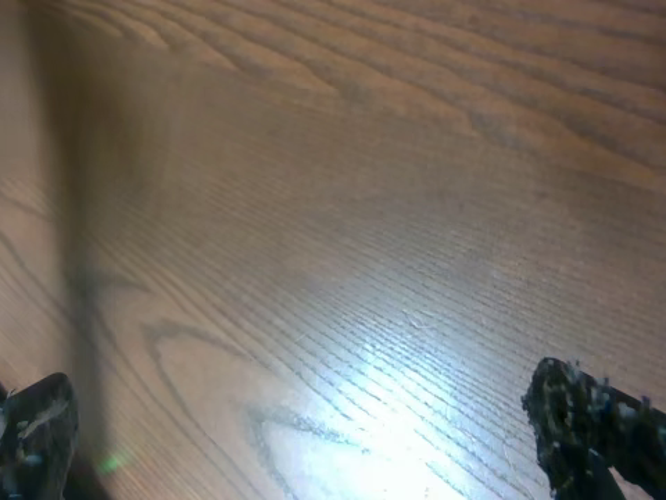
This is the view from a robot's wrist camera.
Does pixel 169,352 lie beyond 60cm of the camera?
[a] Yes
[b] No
b
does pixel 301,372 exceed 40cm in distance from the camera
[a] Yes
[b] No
b
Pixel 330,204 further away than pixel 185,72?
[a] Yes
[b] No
b
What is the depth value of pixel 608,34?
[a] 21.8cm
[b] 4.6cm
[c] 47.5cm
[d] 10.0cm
a
